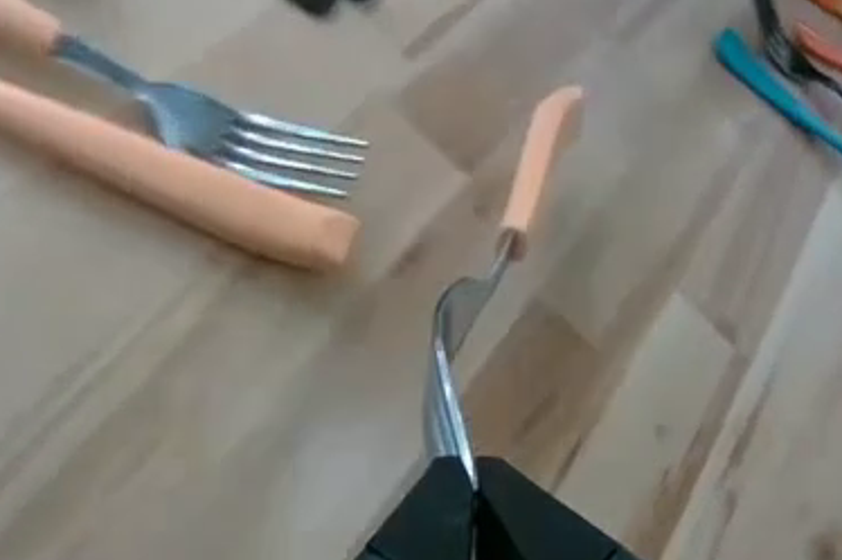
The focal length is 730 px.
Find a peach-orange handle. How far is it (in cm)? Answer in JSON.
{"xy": [289, 228], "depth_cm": 20.8}
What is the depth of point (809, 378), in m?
0.296
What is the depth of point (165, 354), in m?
0.194
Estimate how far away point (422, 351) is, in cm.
22.7
